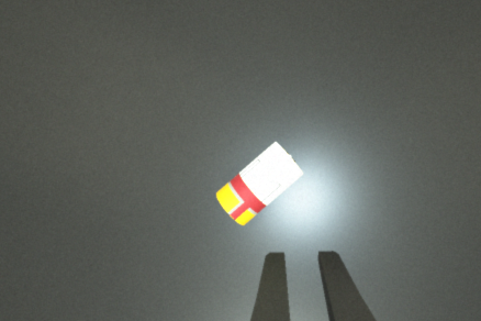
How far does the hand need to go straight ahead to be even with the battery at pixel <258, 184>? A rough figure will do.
Something like 0.12 meters.
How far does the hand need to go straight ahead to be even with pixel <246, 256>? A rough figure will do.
Something like 0.11 meters.
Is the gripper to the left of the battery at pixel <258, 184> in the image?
Nope
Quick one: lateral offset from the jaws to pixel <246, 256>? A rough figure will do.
From here, 0.03 meters left.
